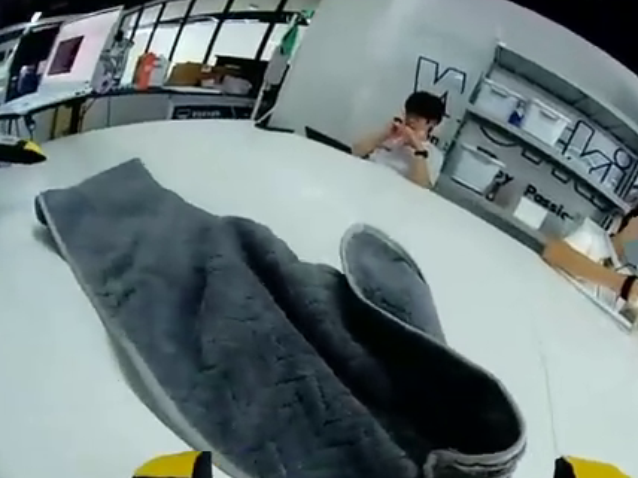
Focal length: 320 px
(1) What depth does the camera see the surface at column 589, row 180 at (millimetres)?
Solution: 1626 mm
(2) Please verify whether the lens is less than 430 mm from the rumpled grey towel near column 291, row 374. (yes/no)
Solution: Yes
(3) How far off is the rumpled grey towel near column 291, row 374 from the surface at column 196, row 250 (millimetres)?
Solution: 156 mm
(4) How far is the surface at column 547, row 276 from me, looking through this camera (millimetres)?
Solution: 746 mm
